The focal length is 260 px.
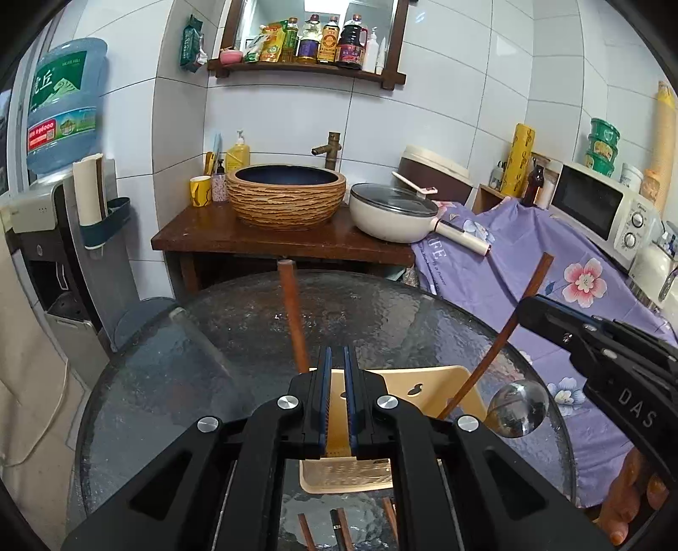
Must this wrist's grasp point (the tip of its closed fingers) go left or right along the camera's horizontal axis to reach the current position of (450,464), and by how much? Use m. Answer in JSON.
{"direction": "right", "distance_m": 0.033}

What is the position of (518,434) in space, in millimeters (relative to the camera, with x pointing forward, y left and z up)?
(129, -128, -106)

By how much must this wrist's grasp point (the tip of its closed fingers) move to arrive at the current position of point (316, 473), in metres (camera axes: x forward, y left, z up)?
(0.023, 0.016, -0.103)

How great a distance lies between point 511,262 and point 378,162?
666 mm

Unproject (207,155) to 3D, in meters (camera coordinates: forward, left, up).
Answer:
(0.854, 0.529, 0.521)

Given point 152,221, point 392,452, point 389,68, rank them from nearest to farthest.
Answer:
point 392,452 < point 152,221 < point 389,68

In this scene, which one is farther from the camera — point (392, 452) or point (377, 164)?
point (377, 164)

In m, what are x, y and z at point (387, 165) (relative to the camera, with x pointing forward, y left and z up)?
(1.020, -0.211, 0.510)

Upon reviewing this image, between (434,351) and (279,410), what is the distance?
1.341 feet

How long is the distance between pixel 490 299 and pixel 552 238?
36.1 cm

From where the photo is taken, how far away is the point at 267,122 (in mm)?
862

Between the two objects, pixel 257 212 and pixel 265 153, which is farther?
pixel 265 153

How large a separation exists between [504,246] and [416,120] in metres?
0.631

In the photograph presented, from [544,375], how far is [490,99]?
116.9cm

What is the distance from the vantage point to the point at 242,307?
45.3 centimetres

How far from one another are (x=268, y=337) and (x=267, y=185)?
0.409 metres

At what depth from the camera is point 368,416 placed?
2.89 inches

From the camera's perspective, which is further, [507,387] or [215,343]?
[215,343]

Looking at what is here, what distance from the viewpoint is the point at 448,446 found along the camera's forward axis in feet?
0.201

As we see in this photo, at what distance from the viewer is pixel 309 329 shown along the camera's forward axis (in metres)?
0.434

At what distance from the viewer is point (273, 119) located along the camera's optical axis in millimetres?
860

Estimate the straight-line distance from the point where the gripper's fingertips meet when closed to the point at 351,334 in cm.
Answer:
31.6

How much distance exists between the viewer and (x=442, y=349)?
433 millimetres

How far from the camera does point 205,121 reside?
2.659ft

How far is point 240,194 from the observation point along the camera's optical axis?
651 mm

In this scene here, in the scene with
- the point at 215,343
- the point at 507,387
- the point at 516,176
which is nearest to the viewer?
the point at 507,387

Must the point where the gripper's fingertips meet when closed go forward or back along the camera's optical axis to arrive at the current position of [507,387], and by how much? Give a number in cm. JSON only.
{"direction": "forward", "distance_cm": 3.0}
